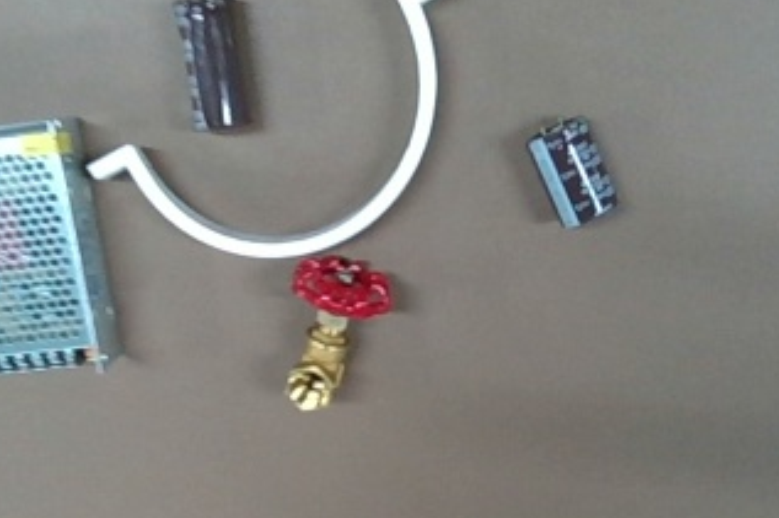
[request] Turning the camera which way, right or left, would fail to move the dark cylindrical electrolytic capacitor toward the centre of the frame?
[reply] Right
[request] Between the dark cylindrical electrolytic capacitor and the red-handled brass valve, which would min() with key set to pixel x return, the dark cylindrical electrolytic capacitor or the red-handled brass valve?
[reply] The dark cylindrical electrolytic capacitor
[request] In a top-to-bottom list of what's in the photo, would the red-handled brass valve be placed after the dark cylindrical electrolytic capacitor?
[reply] Yes
